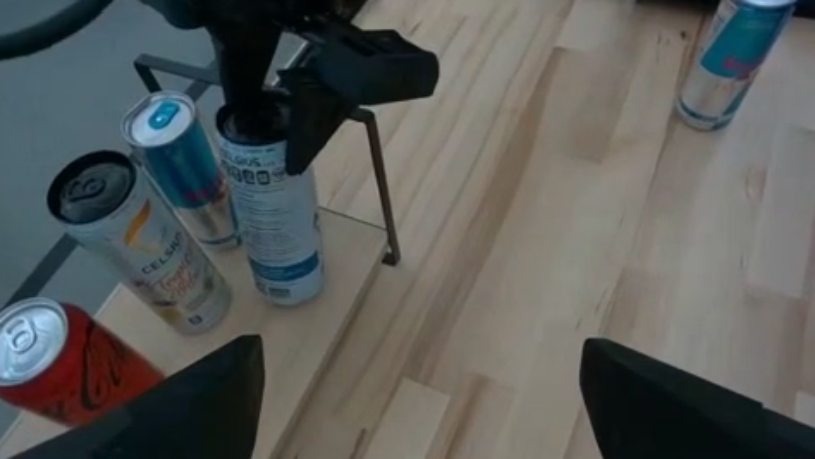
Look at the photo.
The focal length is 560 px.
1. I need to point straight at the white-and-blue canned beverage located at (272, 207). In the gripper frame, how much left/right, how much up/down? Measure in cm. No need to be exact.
left by 8 cm; down by 3 cm
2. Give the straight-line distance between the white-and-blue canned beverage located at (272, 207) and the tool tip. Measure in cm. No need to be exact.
27 cm
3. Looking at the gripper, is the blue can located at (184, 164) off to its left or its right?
left
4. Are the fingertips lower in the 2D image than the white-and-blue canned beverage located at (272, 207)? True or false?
true
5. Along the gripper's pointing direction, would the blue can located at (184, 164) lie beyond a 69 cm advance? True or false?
false
